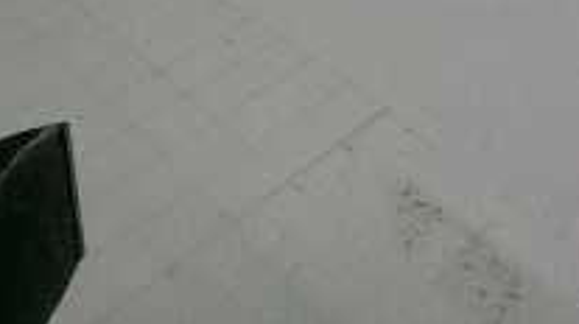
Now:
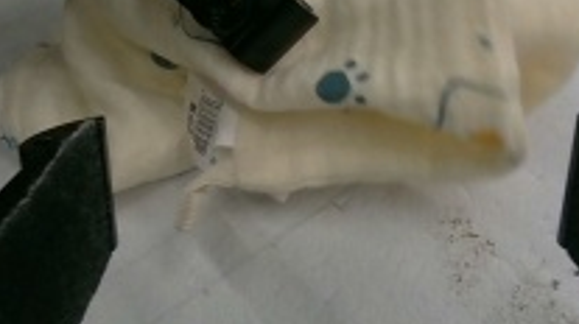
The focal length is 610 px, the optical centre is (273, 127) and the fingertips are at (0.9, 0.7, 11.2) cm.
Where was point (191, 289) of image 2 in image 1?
[157, 271]
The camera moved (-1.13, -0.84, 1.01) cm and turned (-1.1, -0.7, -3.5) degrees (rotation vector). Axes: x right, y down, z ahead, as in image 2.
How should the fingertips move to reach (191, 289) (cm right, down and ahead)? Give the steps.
In image 1: (157, 271)
Lens distortion: small
With the camera's turn undone = (157, 271) rotated by (1.1, 0.7, 3.5) degrees = (157, 251)
Shift in y = 251 - 289 = -38 px
Pixels from centre = 251 - 127 = 124 px
Depth = (focal length * move down - pixels from centre * move ahead) / shift = (610 * (-0.84) - 124 * 1.01) / (-38) = (-512.4 - 125.24) / (-38) = -637.64 / (-38) = 16.8 cm
Right of the camera = (x - centre x) * depth / focal length = (191 - 273) * 16.8 / 610 = -2.3 cm
Down from the camera = (y - centre y) * depth / focal length = (289 - 127) * 16.8 / 610 = 4.5 cm
From the fingertips = (right, down, depth) - fingertips = (-2.3, 4.5, 16.8) - (0.9, 0.7, 11.2) = (-3.2, 3.8, 5.6) cm
Would closing now pinch that exact spot? no
